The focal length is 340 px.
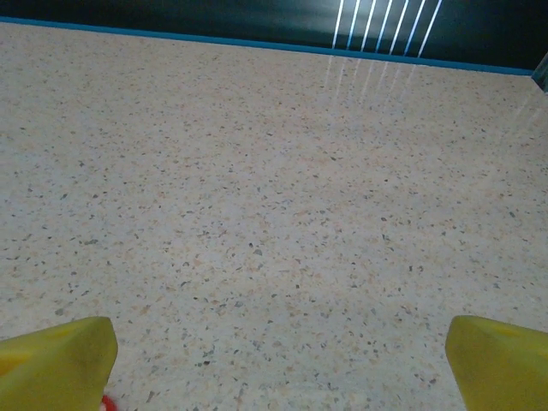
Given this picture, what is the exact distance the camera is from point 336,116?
30.7 cm

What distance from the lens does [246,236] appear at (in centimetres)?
21.3

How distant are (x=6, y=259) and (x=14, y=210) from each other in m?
0.039

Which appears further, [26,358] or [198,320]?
[198,320]

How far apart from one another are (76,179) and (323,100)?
223 mm

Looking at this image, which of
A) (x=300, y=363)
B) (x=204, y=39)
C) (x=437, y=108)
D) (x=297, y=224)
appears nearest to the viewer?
(x=300, y=363)

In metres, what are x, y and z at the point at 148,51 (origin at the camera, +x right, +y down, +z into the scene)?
(-0.139, -0.172, 0.364)

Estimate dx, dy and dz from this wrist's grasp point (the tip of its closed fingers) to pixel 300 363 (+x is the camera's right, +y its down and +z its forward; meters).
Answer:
(0.011, 0.042, 0.072)

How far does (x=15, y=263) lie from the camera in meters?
0.189

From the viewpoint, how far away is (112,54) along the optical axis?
1.167 feet

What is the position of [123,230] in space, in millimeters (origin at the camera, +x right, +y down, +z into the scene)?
(-95, 14, 209)

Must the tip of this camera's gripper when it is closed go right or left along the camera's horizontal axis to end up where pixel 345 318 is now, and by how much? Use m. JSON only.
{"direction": "right", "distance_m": 0.037}

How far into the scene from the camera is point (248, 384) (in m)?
0.158

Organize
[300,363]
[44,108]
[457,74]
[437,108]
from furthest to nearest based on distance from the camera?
[457,74] → [437,108] → [44,108] → [300,363]

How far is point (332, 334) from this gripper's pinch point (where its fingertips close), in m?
0.093

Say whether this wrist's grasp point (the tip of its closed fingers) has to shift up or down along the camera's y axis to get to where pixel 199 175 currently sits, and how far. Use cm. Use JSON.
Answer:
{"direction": "up", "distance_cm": 5.9}

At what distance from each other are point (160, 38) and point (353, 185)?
0.975ft

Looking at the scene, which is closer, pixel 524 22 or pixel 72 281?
pixel 72 281

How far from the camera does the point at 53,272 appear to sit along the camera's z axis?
18.7 cm

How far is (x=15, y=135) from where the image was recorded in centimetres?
26.0

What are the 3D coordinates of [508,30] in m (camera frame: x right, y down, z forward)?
(0.278, -0.213, 0.396)

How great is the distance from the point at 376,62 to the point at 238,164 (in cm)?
23.8

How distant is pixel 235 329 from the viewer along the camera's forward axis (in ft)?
0.571

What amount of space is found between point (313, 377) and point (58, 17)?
1.668 feet

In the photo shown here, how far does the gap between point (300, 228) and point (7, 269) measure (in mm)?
172

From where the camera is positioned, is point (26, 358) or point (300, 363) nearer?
point (26, 358)

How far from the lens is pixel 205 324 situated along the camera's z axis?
0.573 ft
